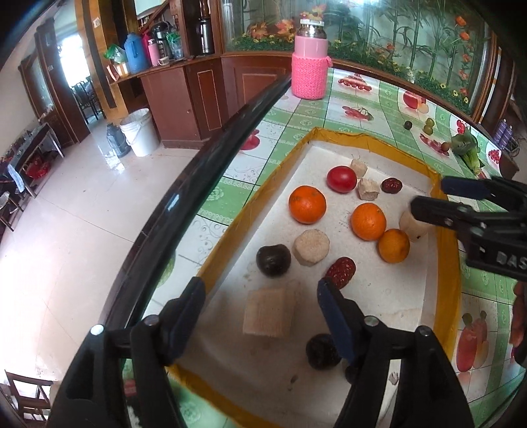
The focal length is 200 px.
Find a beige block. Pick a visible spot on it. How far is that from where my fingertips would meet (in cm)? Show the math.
Where the fingertips would meet: at (259, 279), depth ≈ 13.1 cm
Beige block: at (268, 311), depth ≈ 12.0 cm
Forward = object depth − fingertip depth = 12.0 − 13.1 = -1.1 cm
Right of the fingertips ≈ 0.6 cm
Down from the fingertips ≈ 1.9 cm
Distance = √(forward² + right² + down²) = √((-1.1)² + 0.6² + 1.9²) = 2.3 cm
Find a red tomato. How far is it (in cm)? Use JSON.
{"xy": [342, 178], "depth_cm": 19.4}
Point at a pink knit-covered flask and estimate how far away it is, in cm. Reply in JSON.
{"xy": [310, 63], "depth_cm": 28.7}
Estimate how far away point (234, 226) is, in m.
0.146
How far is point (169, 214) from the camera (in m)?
0.194
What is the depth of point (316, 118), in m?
0.312
